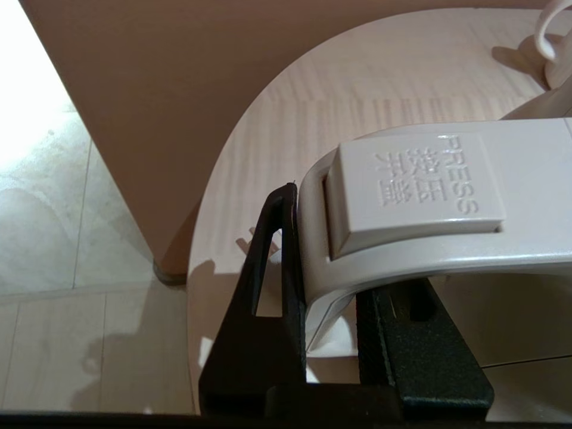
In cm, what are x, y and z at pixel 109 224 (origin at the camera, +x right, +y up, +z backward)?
(-48.5, -2.7, -106.2)

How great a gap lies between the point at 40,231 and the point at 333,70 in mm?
1022

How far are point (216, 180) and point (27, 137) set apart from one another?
1.18m

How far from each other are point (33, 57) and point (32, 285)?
0.81 meters

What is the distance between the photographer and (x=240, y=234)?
24.1 cm

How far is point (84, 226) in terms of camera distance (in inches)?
41.46

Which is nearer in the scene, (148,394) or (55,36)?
(55,36)

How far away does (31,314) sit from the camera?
943mm

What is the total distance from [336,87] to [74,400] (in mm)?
933

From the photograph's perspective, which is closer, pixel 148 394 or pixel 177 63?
pixel 177 63

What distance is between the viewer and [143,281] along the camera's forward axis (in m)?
1.00

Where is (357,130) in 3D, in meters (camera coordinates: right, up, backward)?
(0.053, 0.063, -0.282)

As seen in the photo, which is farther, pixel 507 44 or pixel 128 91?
pixel 128 91

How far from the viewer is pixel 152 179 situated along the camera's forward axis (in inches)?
25.35

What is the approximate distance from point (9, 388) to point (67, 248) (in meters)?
0.35

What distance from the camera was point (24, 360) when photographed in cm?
89.7

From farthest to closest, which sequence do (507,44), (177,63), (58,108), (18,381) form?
(58,108), (18,381), (177,63), (507,44)

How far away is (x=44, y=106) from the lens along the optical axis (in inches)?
47.73

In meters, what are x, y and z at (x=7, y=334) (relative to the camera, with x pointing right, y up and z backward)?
(-0.672, -0.290, -0.920)

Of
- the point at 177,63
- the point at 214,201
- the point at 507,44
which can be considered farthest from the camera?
the point at 177,63

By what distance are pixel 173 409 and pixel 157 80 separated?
744 millimetres

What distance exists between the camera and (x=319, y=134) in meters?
0.28

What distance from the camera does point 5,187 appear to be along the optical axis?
1.08 m
